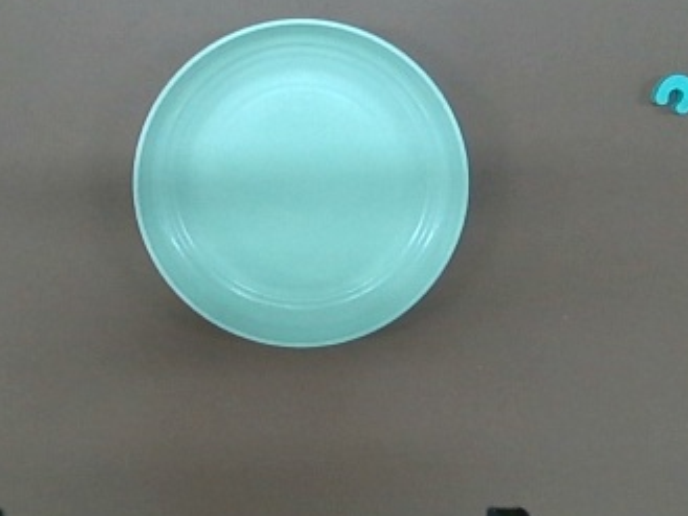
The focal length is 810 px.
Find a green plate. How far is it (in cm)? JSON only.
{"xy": [304, 170], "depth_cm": 49.7}
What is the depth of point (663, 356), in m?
0.531
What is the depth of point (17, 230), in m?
0.509
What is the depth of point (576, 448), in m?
0.546
